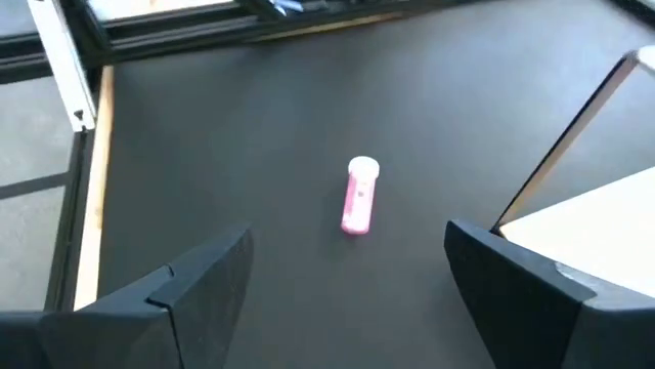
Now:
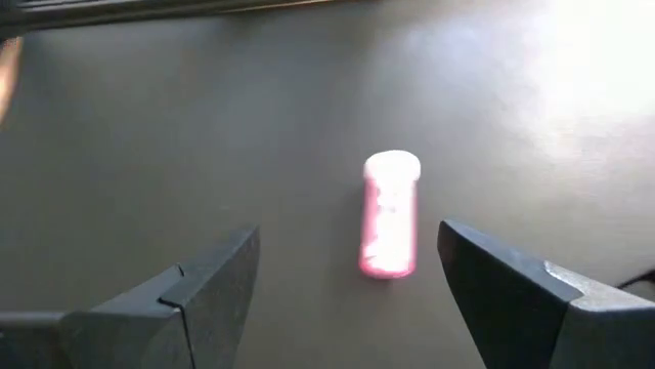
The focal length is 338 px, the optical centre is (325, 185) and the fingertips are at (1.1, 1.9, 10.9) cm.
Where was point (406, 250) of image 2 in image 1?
[367, 218]
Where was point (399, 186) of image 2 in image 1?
[367, 179]
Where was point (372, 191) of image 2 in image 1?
[352, 181]
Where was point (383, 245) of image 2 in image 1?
[354, 214]
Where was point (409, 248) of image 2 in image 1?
[369, 217]
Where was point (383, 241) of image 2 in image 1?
[354, 212]
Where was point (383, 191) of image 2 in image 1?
[358, 181]
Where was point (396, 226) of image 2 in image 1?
[363, 203]
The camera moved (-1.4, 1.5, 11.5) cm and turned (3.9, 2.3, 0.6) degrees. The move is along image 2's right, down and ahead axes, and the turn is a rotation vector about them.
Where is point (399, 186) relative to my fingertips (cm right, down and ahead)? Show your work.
Match in image 1: (367, 179)
Lens distortion: small
Without the rotation = (367, 179) rotated by (-3.9, -2.3, -0.6) degrees = (353, 202)
Shift in x = 353 − 399 = -46 px
Pixels from centre = 353 − 325 = 28 px
Depth = (focal length × move right − pixels from centre × move ahead) / shift = (338 × (-1.4) − 28 × 11.5) / (-46) = (-473.2 − 322) / (-46) = -795.2 / (-46) = 17.3 cm
Right of the camera = (x − centre x) × depth / focal length = (399 − 325) × 17.3 / 338 = 3.8 cm
Down from the camera = (y − centre y) × depth / focal length = (186 − 185) × 17.3 / 338 = 0.1 cm
Offset = (right, down, depth) − fingertips = (3.8, 0.1, 17.3) − (1.1, 1.9, 10.9) = (2.7, -1.8, 6.4) cm
Between the fingers? no
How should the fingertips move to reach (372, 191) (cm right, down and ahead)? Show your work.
Match in image 1: (352, 181)
Lens distortion: small
Without the rotation = (352, 181) rotated by (-3.9, -2.3, -0.6) degrees = (338, 204)
Shift in x = 338 − 372 = -34 px
Pixels from centre = 338 − 325 = 13 px
Depth = (focal length × move right − pixels from centre × move ahead) / shift = (338 × (-1.4) − 13 × 11.5) / (-34) = (-473.2 − 149.5) / (-34) = -622.7 / (-34) = 18.3 cm
Right of the camera = (x − centre x) × depth / focal length = (372 − 325) × 18.3 / 338 = 2.5 cm
Down from the camera = (y − centre y) × depth / focal length = (191 − 185) × 18.3 / 338 = 0.3 cm
Offset = (right, down, depth) − fingertips = (2.5, 0.3, 18.3) − (1.1, 1.9, 10.9) = (1.4, -1.6, 7.4) cm
Between the fingers? no
